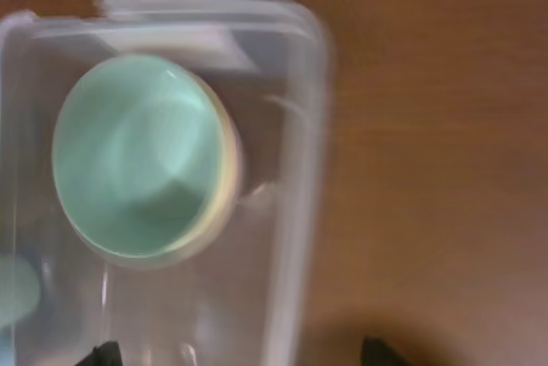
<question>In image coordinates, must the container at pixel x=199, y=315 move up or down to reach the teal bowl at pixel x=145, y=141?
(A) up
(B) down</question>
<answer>A</answer>
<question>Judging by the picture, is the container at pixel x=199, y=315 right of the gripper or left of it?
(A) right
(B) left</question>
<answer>B</answer>
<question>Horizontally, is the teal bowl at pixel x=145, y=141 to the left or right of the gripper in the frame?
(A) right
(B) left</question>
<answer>B</answer>
